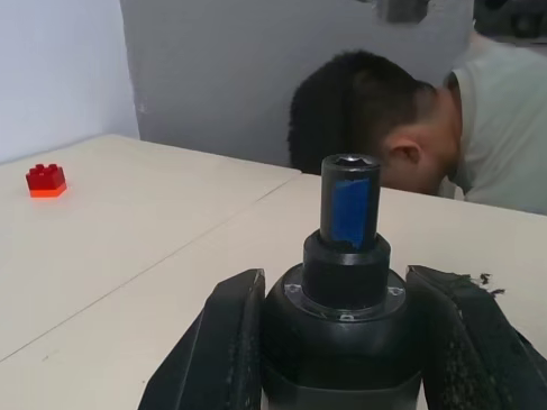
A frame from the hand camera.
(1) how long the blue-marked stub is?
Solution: 1.1 cm
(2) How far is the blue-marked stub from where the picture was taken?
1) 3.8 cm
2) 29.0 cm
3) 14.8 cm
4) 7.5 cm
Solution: 4) 7.5 cm
